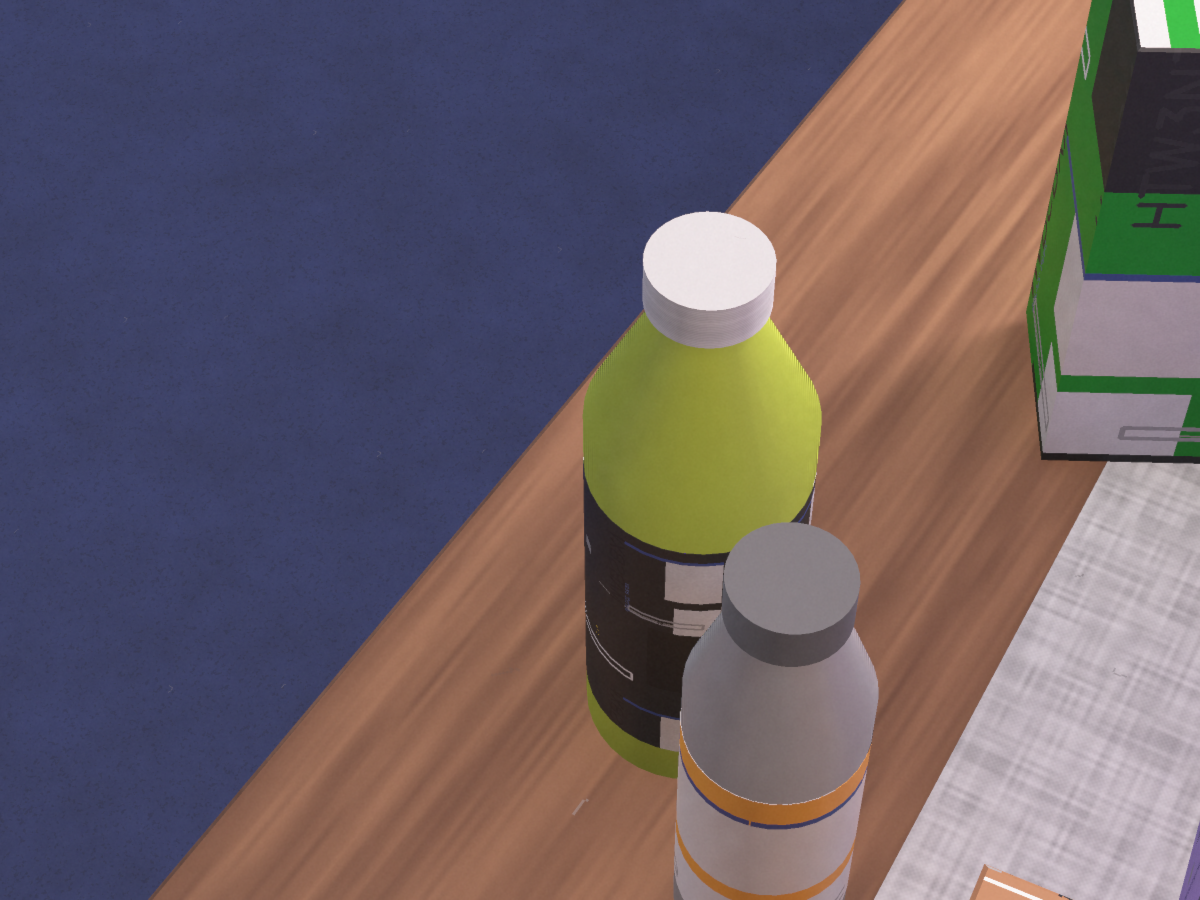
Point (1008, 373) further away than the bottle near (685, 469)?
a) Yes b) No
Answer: a
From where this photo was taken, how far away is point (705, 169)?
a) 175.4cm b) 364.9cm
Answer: a
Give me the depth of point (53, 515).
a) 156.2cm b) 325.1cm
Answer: a
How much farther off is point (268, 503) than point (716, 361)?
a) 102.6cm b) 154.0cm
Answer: a
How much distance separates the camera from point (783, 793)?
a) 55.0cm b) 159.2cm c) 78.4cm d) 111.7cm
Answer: a
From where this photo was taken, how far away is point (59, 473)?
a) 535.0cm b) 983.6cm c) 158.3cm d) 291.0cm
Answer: c
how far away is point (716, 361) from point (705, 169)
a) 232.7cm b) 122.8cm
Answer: b
